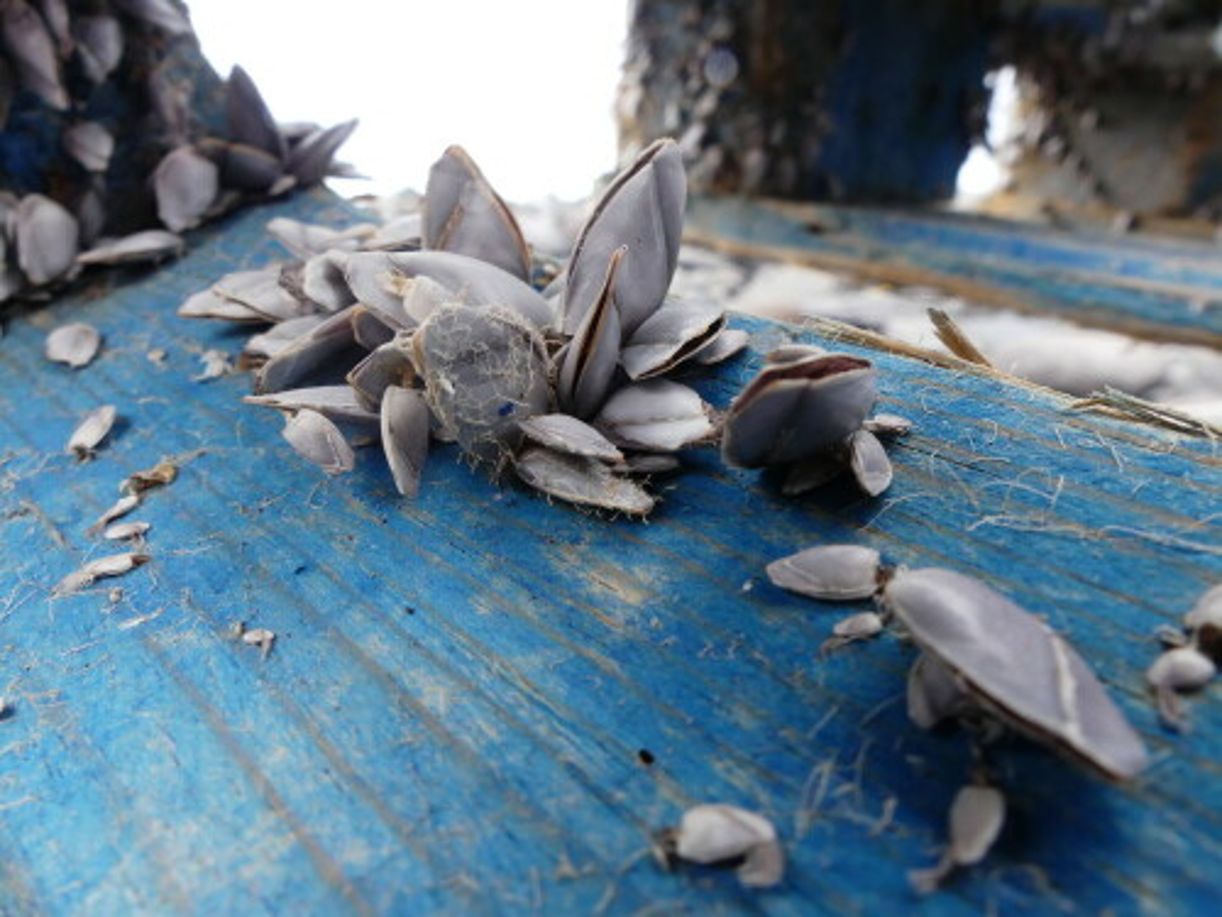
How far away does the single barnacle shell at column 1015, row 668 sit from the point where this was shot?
approx. 0.111 metres
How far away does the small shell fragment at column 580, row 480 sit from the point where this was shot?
approx. 0.156 metres
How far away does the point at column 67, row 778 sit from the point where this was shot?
approx. 0.133 metres
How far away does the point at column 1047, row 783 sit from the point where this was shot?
approx. 0.112 metres
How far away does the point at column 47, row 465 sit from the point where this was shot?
approx. 0.192 metres
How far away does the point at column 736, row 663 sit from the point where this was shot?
approx. 0.131 metres
